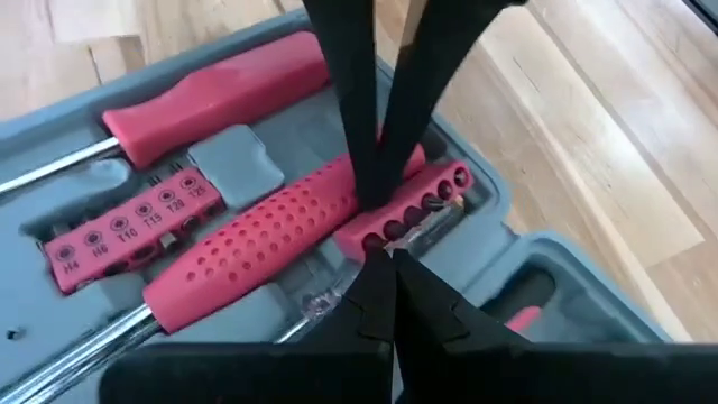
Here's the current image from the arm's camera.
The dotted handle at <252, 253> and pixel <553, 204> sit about 13.6 cm from each other.
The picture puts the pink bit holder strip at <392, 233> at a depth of 11.9 cm.
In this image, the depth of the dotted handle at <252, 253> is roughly 10.6 cm.
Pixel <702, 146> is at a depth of 20.5 cm.
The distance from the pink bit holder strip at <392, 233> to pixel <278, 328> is 4.5 cm.
